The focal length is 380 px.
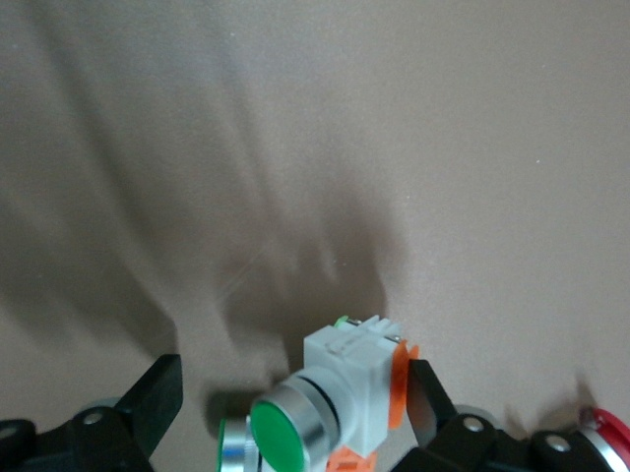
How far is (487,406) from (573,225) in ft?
0.318

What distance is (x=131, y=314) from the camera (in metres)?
0.149

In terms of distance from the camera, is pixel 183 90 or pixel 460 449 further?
pixel 183 90

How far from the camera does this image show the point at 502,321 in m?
0.177

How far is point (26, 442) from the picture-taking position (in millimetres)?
99

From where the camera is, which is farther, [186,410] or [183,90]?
[186,410]

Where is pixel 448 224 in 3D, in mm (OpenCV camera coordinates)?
(55, -7, 160)

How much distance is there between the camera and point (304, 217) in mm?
149

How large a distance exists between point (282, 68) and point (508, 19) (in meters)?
0.086

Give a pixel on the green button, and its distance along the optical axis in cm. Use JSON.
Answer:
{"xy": [340, 399], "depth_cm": 12.9}

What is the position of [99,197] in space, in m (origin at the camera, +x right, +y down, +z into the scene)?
(-0.078, -0.015, 0.136)

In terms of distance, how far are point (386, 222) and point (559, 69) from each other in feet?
0.295

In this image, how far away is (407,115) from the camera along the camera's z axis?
5.68 inches

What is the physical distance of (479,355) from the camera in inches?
7.12

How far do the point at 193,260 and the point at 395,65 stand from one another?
0.344 feet

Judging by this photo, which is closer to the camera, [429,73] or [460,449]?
[460,449]

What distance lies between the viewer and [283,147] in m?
0.141

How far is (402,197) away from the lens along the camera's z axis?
153 millimetres
